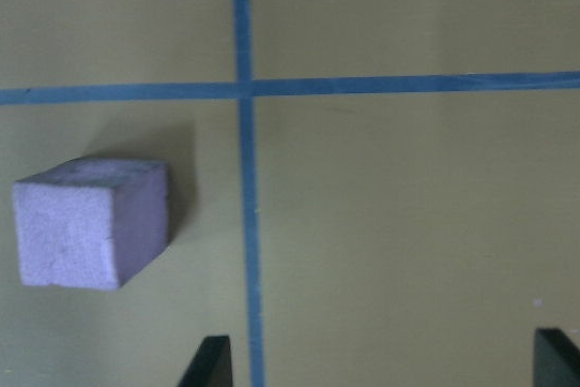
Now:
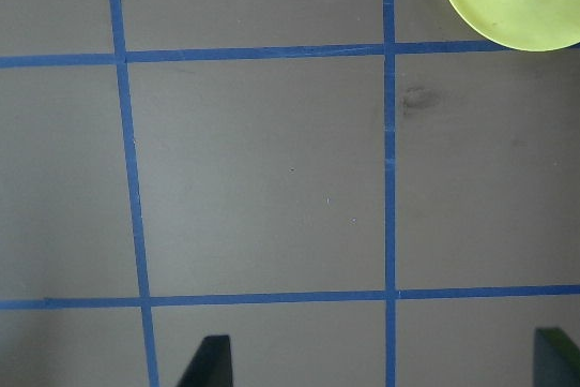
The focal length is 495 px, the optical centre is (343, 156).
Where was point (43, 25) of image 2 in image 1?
[131, 39]
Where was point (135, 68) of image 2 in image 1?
[266, 104]
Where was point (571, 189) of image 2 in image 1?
out of view
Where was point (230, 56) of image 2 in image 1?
[409, 87]
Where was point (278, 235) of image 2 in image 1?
[460, 347]
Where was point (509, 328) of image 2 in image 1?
out of view
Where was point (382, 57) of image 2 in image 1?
out of view
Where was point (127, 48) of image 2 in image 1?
[256, 76]
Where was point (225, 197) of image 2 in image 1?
[385, 292]
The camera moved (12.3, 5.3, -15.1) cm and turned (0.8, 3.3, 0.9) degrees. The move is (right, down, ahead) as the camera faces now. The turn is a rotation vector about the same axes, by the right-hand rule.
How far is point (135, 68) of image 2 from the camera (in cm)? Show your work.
In image 1: (266, 104)
Lens distortion: small
Without the rotation = (266, 104) rotated by (-0.8, -3.3, -0.9) degrees = (236, 112)
Disparity in x = 236 - 135 = 101 px
Pixels from centre = 236 - 343 = -107 px
Depth = (focal length · move right - pixels from centre · move ahead) / disparity = (495 · 12.3 - (-107) · (-15.1)) / 101 = (6088.5 - 1615.7) / 101 = 4472.8 / 101 = 44.3 cm
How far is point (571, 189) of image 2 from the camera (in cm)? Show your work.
In image 1: out of view, so can't triangulate
Depth by eye ≈ 47.2 cm
